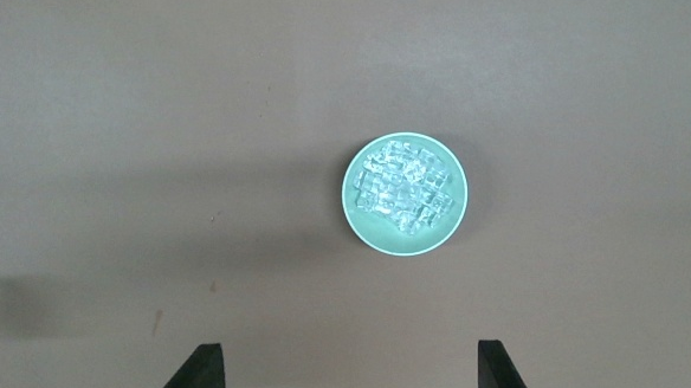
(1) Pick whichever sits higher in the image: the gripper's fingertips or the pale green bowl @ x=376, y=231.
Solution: The pale green bowl @ x=376, y=231.
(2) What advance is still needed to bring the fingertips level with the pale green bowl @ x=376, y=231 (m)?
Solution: About 0.349 m.
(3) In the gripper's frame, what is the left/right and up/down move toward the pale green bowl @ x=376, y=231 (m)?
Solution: 0.009 m right and 0.032 m down.
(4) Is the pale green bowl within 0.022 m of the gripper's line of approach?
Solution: Nope.
